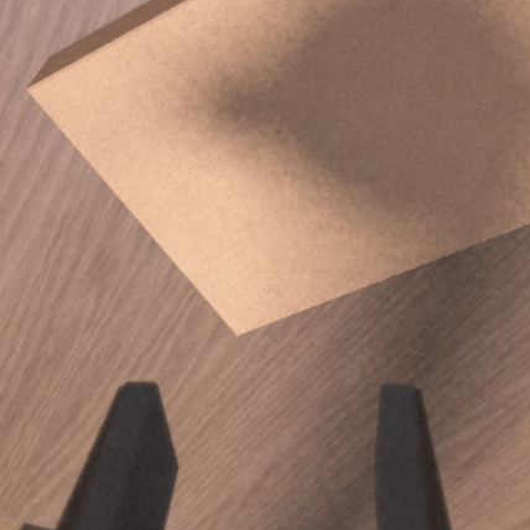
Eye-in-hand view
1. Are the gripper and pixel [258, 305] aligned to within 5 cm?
No.
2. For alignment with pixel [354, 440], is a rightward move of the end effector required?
Yes.
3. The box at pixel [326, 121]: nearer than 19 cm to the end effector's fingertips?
Yes.
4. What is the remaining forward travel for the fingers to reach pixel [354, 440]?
14.2 cm.
